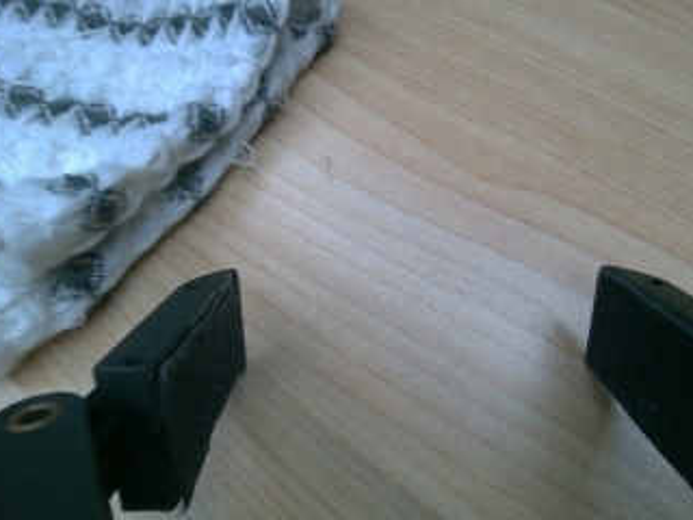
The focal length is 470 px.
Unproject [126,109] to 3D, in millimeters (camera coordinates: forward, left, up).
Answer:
(128, 58, 40)

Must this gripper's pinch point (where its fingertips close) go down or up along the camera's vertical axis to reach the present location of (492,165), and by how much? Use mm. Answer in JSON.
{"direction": "up", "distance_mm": 35}

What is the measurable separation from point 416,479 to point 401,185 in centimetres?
7.4

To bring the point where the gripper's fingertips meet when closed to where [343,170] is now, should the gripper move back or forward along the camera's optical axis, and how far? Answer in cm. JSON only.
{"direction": "forward", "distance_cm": 2.1}

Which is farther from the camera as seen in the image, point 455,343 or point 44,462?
point 455,343

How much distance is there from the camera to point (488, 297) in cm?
11.3

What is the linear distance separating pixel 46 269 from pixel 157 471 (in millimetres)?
60

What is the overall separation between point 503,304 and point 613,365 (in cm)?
3.2

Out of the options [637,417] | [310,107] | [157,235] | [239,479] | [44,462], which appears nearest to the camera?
[44,462]

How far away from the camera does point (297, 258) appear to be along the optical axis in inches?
4.78

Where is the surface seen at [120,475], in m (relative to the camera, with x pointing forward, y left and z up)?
(0.064, 0.030, -0.029)

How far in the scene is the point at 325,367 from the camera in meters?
0.109

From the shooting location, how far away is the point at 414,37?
0.509ft

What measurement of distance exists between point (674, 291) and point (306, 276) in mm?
79

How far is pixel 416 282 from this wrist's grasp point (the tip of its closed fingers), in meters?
0.006

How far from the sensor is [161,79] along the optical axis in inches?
5.17

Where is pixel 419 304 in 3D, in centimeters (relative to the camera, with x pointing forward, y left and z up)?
(11.4, -1.8, -1.1)

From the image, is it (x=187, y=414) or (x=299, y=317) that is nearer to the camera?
(x=187, y=414)

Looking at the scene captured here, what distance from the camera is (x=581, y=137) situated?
0.133m

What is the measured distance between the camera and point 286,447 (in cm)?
10.2

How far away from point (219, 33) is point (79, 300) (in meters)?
0.078

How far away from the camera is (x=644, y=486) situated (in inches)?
3.67

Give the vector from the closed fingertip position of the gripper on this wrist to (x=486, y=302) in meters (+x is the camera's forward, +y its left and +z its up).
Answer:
(0.001, -0.018, -0.002)

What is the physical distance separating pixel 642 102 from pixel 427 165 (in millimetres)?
70

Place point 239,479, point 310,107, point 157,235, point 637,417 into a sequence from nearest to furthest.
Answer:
point 637,417, point 239,479, point 157,235, point 310,107

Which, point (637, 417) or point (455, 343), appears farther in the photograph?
point (455, 343)

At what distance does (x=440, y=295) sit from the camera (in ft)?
0.375
